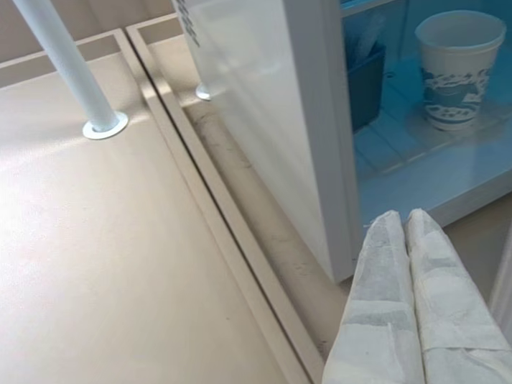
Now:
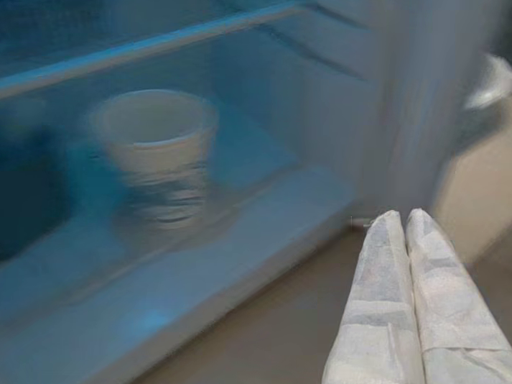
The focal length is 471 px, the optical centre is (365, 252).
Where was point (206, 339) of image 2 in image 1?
[473, 222]
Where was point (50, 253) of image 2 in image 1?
[364, 140]
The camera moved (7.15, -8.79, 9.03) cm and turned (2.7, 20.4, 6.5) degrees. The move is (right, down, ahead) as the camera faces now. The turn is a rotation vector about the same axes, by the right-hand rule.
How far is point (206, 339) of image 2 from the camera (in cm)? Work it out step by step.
In image 1: (473, 222)
Lens distortion: small
With the camera's turn undone = (473, 222) rotated by (-2.7, -20.4, -6.5) degrees = (301, 242)
Disparity in y = 242 - 339 = -97 px
Pixels from centre = 242 - 252 = -10 px
Depth = (focal length * move down - pixels from centre * move ahead) / disparity = (471 * (-8.79) - (-10) * 9.03) / (-97) = (-4140.09 - (-90.3)) / (-97) = -4049.79 / (-97) = 41.8 cm
